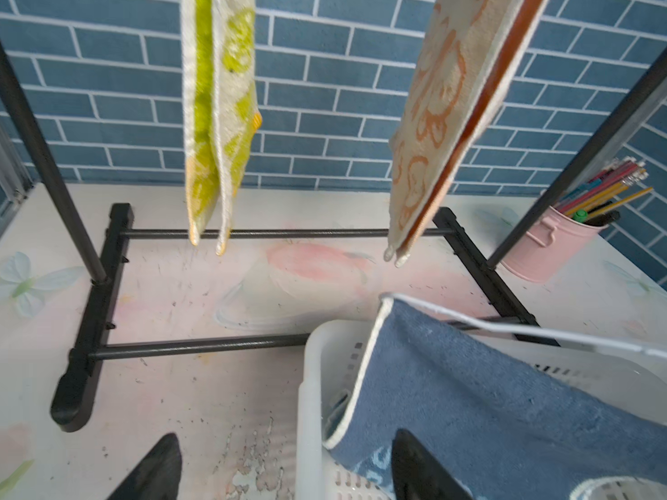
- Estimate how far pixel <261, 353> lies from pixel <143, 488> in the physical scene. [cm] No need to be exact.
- roughly 29 cm
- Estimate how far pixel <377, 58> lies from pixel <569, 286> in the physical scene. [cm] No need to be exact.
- roughly 48 cm
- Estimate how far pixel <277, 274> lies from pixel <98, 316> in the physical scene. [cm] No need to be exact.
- roughly 23 cm
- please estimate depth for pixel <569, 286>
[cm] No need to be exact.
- roughly 58 cm
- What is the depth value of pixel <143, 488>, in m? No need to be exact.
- roughly 0.06 m
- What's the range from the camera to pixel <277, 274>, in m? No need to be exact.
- roughly 0.43 m
